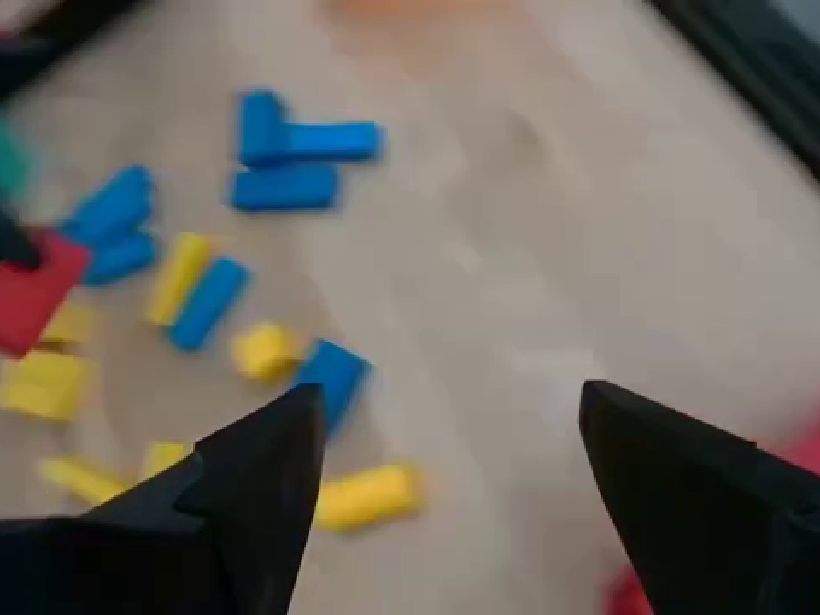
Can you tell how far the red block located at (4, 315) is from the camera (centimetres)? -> 24.5 cm.
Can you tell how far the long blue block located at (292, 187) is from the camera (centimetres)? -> 42.1 cm.
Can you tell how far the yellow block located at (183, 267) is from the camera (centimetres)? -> 43.0 cm.
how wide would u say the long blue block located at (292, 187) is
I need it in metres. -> 0.037 m.
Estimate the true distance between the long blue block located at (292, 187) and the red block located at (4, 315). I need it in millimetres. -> 222 mm.
